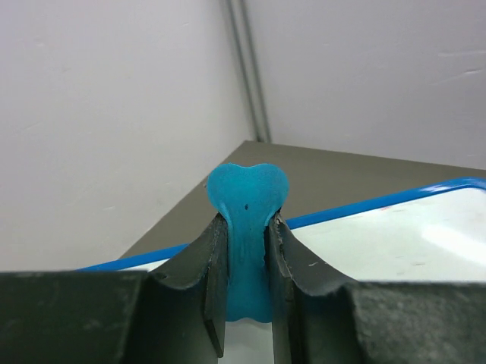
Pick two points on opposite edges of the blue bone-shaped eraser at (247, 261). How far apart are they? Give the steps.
Actual size ≈ 6.3 cm
Opposite edges: (247, 167), (247, 317)
Apparent size = 317 − 167 = 150 px
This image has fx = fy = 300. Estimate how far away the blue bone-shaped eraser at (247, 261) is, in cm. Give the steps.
Distance = focal length × actual size ÷ apparent size = 300 × 6.3 ÷ 150 = 12.6 cm
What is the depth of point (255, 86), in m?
0.532
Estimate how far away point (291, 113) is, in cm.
54.1
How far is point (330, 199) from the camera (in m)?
0.396
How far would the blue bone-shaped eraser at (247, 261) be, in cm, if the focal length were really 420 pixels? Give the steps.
Distance = focal length × actual size ÷ apparent size = 420 × 6.3 ÷ 150 = 17.6 cm
